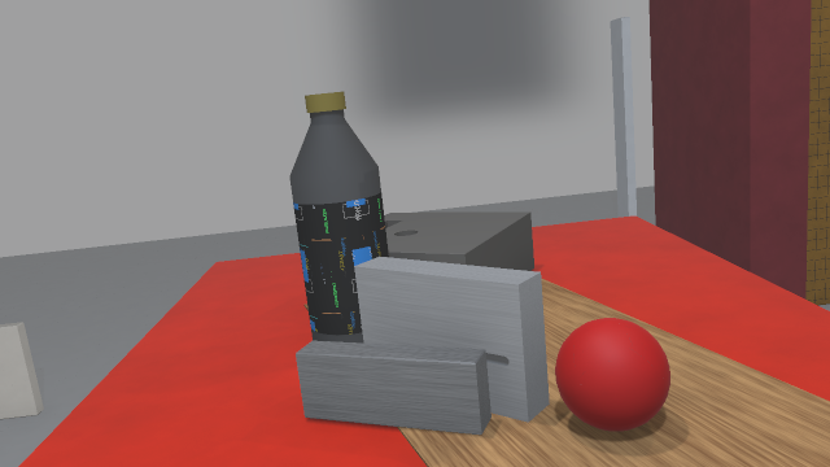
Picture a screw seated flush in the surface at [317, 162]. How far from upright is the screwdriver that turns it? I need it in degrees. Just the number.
61
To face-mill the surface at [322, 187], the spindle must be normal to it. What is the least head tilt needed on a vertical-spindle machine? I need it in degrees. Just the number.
90
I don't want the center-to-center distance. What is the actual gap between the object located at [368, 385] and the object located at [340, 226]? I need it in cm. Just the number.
8.4
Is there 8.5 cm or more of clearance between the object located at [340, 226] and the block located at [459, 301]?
no
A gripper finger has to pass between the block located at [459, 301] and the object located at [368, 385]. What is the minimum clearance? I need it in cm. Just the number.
0.6
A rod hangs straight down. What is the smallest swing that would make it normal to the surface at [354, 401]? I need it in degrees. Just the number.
90
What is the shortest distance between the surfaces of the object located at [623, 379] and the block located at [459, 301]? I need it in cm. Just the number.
1.3
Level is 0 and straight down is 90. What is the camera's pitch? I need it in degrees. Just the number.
12
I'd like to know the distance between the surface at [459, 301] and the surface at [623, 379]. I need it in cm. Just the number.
10.4
